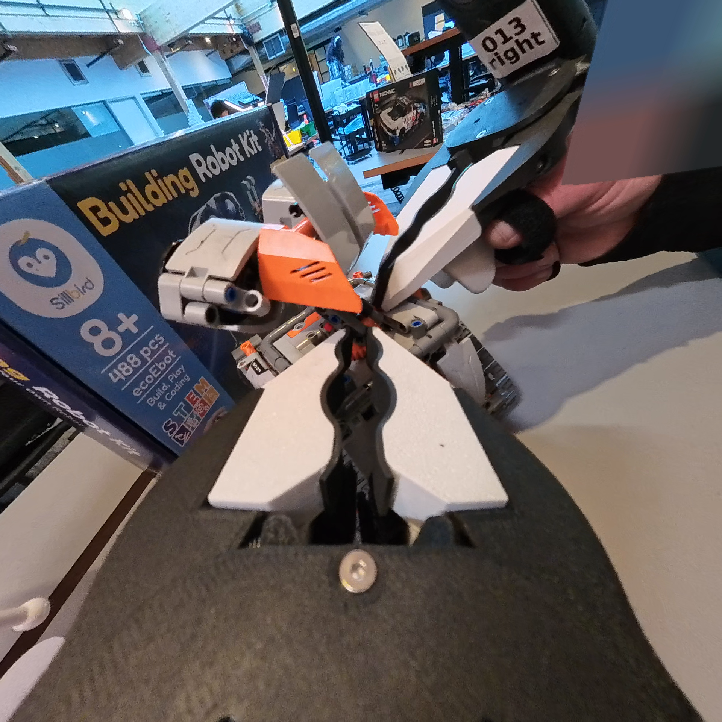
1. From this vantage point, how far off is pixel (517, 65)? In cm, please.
17.3 centimeters
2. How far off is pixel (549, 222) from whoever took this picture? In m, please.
0.157 meters
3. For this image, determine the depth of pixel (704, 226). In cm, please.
19.6 centimeters
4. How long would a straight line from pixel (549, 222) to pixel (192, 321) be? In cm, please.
17.4 centimeters
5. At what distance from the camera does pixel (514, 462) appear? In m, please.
0.072 meters
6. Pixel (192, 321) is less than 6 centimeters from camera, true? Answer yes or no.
no
